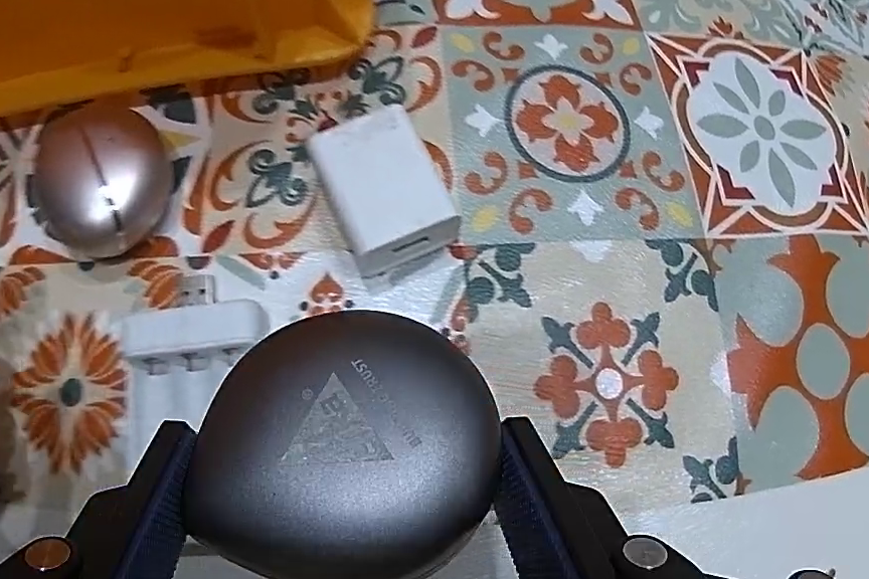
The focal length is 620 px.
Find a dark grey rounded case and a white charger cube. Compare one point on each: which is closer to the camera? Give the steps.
Dark grey rounded case: at (343, 464), depth ~ 9.7 cm
White charger cube: at (386, 192), depth ~ 19.3 cm
Compare the depths: 9.7 < 19.3
Closer to the camera: dark grey rounded case
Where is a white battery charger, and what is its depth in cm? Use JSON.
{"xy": [190, 344], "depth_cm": 19.0}
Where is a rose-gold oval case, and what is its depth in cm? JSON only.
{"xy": [102, 180], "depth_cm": 19.9}
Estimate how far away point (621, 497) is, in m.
0.174
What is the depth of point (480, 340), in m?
0.197
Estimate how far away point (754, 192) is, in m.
0.205
